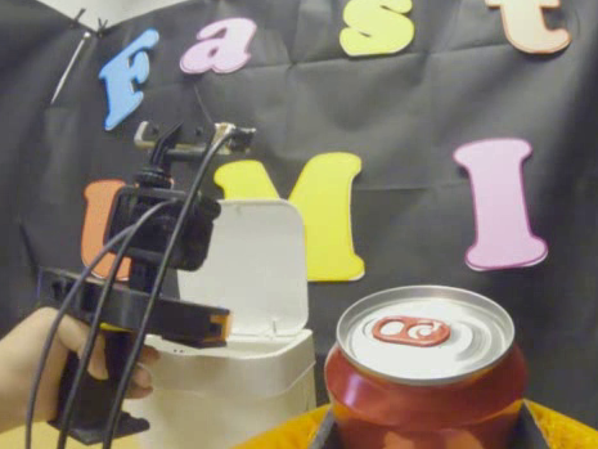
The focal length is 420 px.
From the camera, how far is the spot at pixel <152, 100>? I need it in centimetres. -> Depth: 113 centimetres.
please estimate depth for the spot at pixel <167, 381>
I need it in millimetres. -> It's about 373 millimetres away.
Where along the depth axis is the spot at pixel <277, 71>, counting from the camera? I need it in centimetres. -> Close to 103 centimetres.
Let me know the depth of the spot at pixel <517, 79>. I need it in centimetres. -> Its depth is about 78 centimetres.
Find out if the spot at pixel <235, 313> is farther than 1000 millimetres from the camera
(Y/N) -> N
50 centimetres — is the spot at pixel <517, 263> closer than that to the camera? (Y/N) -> N
